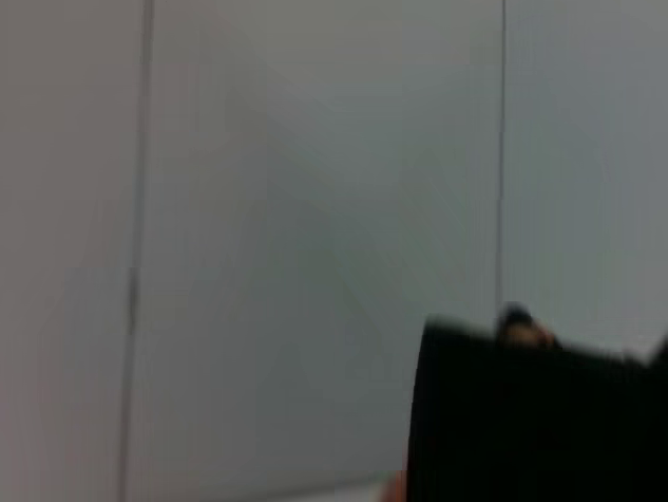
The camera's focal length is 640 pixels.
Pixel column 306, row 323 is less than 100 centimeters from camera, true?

Yes

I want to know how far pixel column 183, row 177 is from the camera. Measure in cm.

Roughly 56.1 centimeters

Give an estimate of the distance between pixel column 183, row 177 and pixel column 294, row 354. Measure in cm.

Roughly 19.9 centimeters

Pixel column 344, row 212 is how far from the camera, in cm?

Roughly 64.3 centimeters

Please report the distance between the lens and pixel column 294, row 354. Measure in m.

Roughly 0.621 meters

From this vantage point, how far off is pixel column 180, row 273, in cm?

Roughly 56.3 centimeters

